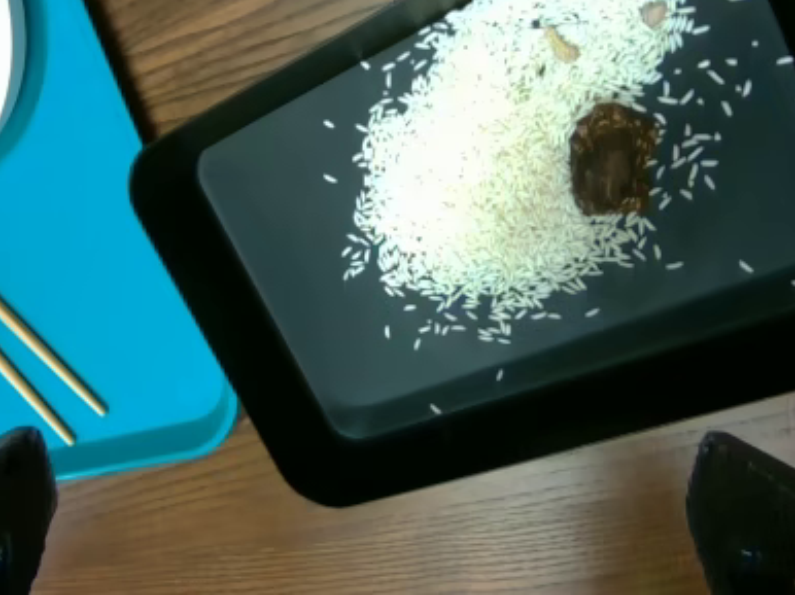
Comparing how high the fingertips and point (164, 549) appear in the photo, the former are higher.
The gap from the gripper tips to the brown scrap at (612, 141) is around 20.0 centimetres.
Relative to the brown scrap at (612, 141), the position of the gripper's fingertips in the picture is lower.
